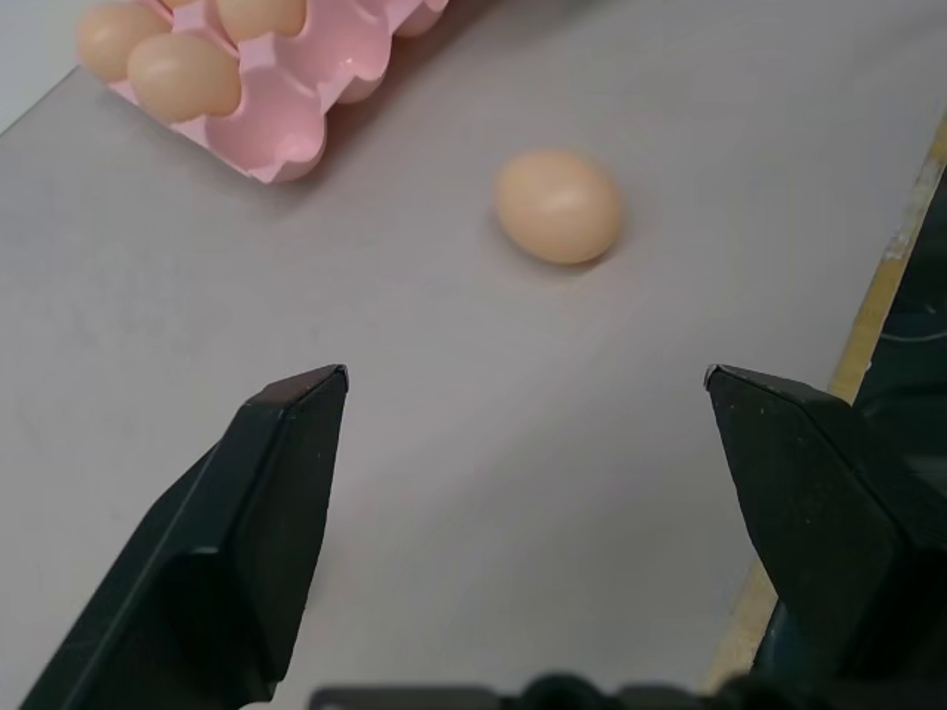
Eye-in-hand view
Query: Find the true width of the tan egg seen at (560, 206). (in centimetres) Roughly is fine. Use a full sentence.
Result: To grasp the tan egg seen at (560, 206), the gripper must open about 4 cm.
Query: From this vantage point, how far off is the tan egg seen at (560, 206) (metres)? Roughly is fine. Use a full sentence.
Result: From the viewpoint of this photo, the tan egg seen at (560, 206) is 0.19 m away.
